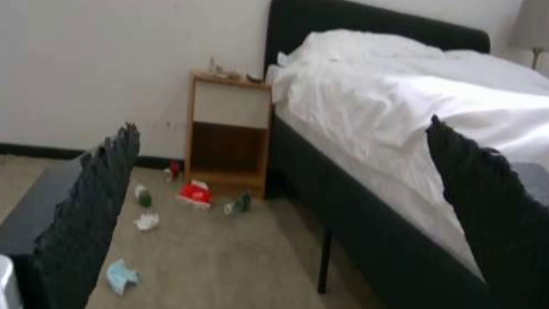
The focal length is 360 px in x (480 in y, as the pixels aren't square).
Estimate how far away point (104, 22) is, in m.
1.84
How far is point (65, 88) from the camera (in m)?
1.84
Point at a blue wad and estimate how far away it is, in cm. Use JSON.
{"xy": [122, 276], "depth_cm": 104.1}
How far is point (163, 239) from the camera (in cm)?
131.6
